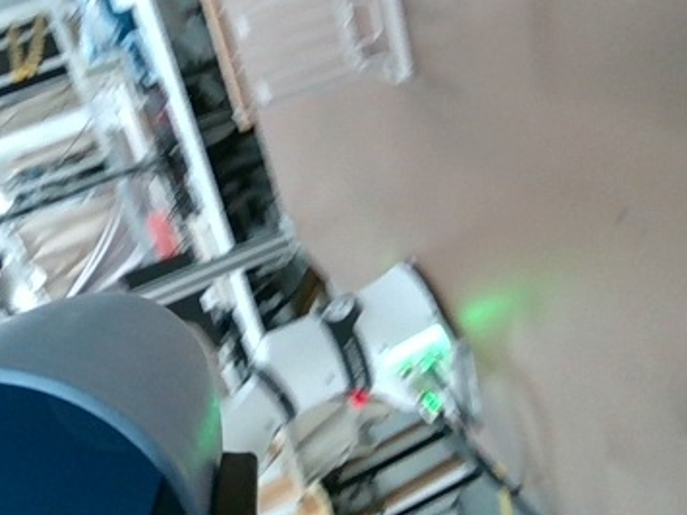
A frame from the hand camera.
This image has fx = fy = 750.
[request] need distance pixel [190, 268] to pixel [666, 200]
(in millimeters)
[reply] 1475
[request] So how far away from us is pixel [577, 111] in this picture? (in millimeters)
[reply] 596
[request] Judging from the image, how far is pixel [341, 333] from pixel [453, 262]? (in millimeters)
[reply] 181
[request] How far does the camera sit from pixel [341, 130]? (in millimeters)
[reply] 1135
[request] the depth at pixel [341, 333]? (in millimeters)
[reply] 1011
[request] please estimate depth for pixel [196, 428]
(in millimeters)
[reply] 147
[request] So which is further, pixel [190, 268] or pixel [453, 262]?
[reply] pixel [190, 268]
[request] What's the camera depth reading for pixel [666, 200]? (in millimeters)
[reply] 545
